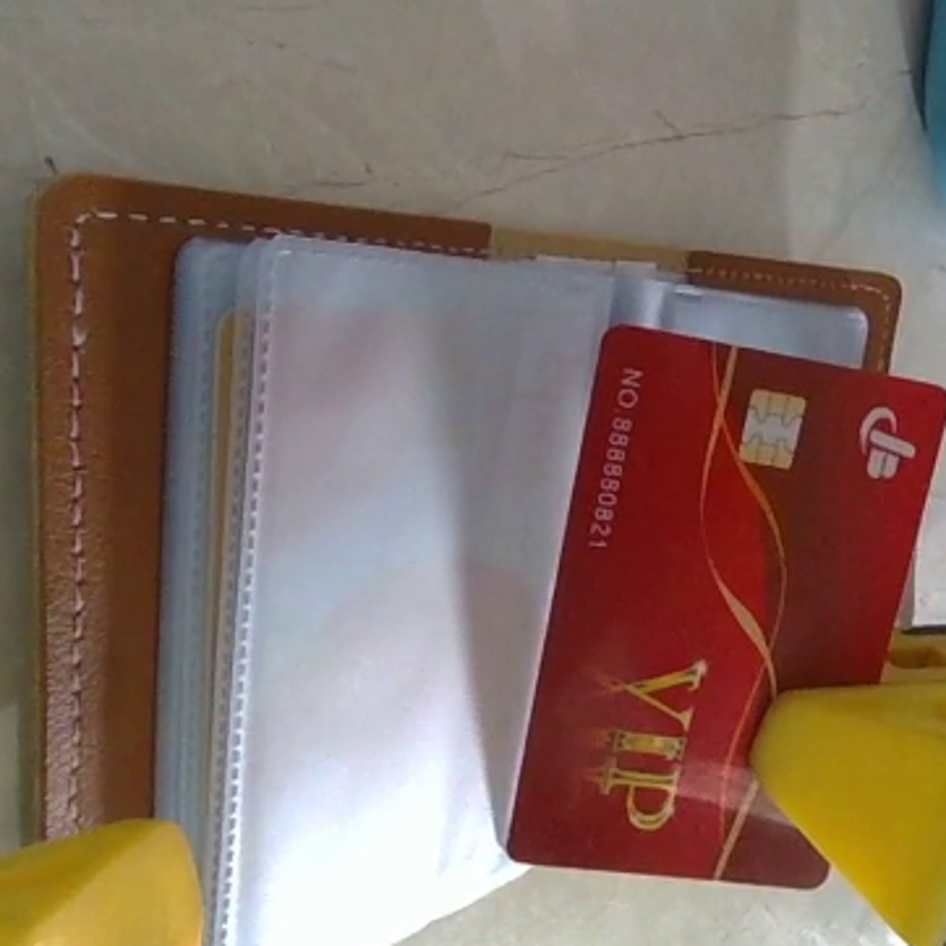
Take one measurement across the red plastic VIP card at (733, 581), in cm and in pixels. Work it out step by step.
Real span ≈ 8.5 cm
Opposite edges: (674, 877), (779, 355)
Span in pixels = √((779 − 674)² + (877 − 355)²) = 532 px
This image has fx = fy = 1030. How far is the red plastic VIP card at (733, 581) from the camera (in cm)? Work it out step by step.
Depth = focal length × real span ÷ span in pixels = 1030 × 8.5 ÷ 532 = 16.5 cm
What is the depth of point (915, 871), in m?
0.147
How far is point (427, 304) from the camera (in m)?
0.122
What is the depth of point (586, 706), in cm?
15.5
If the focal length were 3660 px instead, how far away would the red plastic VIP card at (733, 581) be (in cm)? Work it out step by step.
Depth = focal length × real span ÷ span in pixels = 3660 × 8.5 ÷ 532 = 58.5 cm
